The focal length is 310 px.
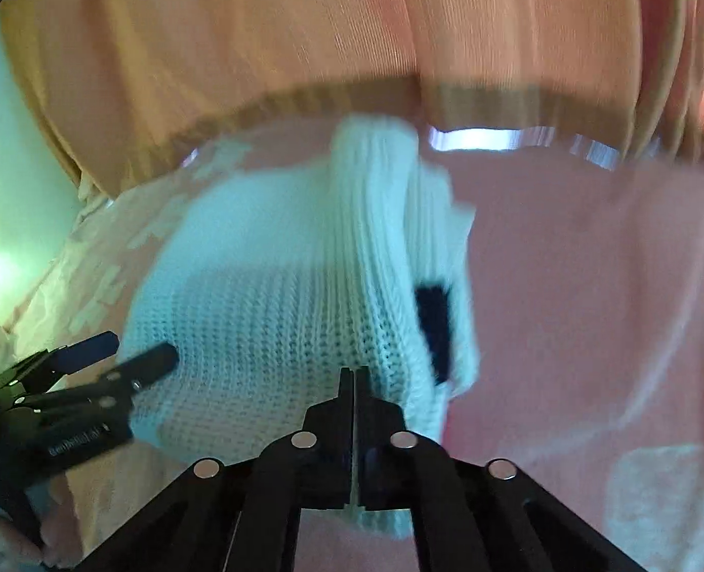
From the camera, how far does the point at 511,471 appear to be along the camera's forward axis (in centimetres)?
5.9

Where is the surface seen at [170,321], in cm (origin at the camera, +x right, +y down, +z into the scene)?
(-10.7, 2.0, 15.9)

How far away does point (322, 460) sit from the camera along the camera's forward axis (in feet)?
0.23

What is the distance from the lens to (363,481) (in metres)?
0.07

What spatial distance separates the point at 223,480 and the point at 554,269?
231 mm

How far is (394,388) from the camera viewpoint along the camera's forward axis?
0.12 meters

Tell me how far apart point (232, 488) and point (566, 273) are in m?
0.23

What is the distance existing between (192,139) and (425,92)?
1.266 ft

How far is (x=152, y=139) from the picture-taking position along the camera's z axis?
415 millimetres

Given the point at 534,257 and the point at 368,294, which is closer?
the point at 368,294

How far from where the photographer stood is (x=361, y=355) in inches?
4.99

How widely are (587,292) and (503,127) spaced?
0.745 ft

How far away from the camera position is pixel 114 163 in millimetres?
425

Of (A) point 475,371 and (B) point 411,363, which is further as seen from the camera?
(A) point 475,371

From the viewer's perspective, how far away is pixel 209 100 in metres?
0.38

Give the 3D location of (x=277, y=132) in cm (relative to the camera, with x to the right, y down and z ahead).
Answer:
(-11.2, -23.2, 41.6)

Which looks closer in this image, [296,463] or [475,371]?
[296,463]
